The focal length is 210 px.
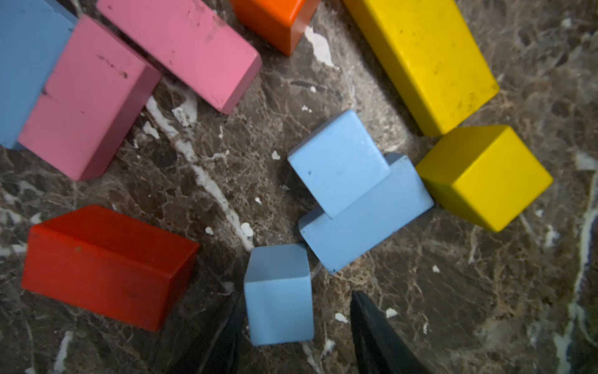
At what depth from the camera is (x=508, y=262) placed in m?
0.123

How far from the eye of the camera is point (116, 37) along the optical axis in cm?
8.7

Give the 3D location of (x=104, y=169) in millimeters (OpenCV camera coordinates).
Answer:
(-95, -6, 105)

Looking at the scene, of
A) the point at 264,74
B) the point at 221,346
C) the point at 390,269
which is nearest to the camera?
the point at 221,346

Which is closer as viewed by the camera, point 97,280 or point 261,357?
point 97,280

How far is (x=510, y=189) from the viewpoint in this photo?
0.084 metres

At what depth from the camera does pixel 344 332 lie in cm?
13.0

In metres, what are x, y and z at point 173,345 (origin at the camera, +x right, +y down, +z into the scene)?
(-0.074, 0.094, 0.129)

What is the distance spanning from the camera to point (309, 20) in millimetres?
93

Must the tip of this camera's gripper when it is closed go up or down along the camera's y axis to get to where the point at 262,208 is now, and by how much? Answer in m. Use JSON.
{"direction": "up", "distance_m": 0.037}

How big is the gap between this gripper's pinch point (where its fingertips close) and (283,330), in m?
0.012

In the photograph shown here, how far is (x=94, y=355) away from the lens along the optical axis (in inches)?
5.10

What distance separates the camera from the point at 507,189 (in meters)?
0.084

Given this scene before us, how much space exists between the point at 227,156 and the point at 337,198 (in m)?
0.060

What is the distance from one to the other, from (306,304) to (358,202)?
0.048 meters

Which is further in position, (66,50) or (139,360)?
(139,360)

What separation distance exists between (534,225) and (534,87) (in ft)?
0.232

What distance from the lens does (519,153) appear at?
0.265 feet

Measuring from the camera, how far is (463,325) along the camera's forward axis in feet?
0.429

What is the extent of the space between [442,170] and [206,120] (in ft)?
0.368

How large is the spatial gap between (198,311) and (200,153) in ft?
0.288

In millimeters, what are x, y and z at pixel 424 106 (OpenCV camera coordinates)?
(58, -31, 92)

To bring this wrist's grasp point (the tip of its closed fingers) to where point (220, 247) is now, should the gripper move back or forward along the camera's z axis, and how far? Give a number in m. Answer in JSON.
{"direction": "forward", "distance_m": 0.022}

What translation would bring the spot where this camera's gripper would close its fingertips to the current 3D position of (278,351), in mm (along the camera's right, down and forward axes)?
(-9, 49, 36)

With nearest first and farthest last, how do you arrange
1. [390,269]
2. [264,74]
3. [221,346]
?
[221,346], [264,74], [390,269]

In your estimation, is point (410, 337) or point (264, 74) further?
point (410, 337)

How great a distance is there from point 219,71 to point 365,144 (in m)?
0.064
